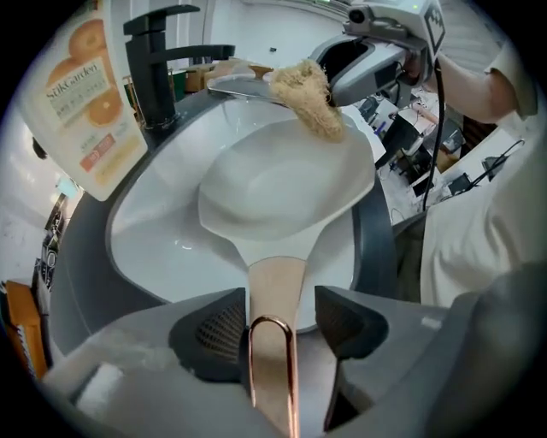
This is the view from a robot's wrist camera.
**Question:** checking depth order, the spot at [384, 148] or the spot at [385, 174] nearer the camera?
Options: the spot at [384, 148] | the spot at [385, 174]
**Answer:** the spot at [384, 148]

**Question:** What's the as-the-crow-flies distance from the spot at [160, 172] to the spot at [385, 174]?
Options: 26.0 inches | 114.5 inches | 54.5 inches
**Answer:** 114.5 inches

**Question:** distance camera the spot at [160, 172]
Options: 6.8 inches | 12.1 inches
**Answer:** 6.8 inches

